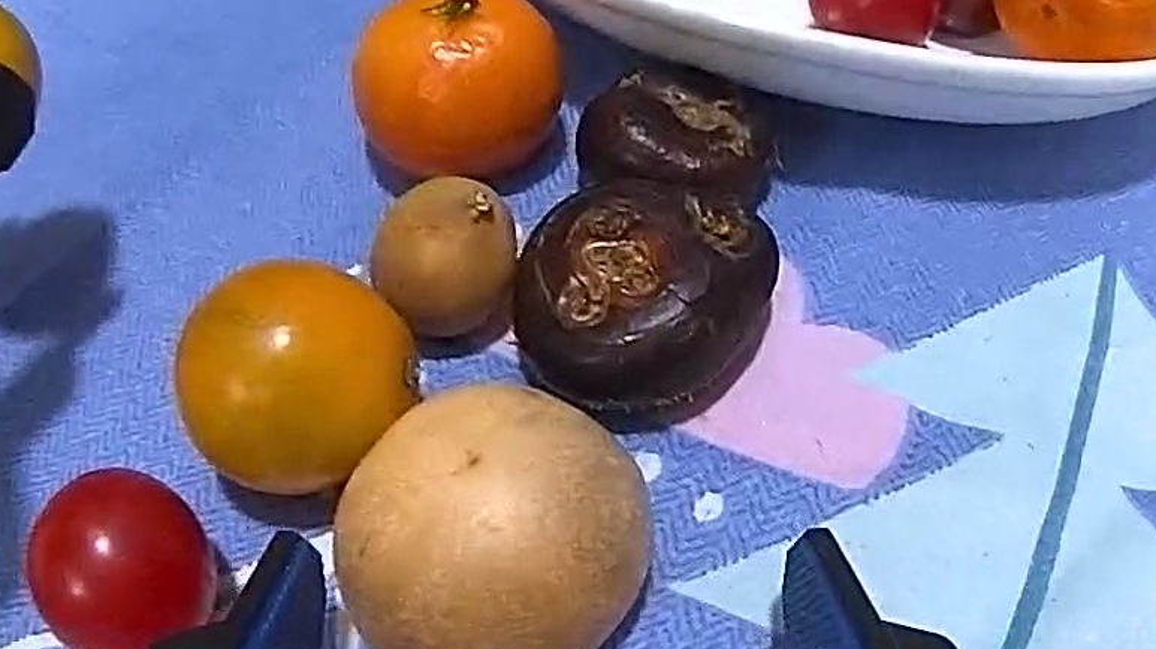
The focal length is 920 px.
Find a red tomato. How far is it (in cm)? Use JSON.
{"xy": [120, 567], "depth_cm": 11.6}
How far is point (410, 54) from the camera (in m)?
0.176
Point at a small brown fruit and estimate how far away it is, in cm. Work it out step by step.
Location: (444, 256)
Edges: (398, 199), (499, 311)
Size in the image = √((499 - 398)² + (311 - 199)²) = 151 px
Real size ≈ 2.7 cm
Distance = focal length × real size / size in the image = 920 × 2.7 / 151 = 16.5 cm
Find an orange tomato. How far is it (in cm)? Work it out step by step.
Location: (295, 376)
Edges: (208, 463), (368, 283)
Size in the image = √((368 - 208)² + (463 - 283)²) = 241 px
Real size ≈ 3.7 cm
Distance = focal length × real size / size in the image = 920 × 3.7 / 241 = 14.1 cm
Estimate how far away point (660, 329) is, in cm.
14.7
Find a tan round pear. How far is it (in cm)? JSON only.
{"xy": [494, 537], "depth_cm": 11.3}
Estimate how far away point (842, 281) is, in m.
0.178
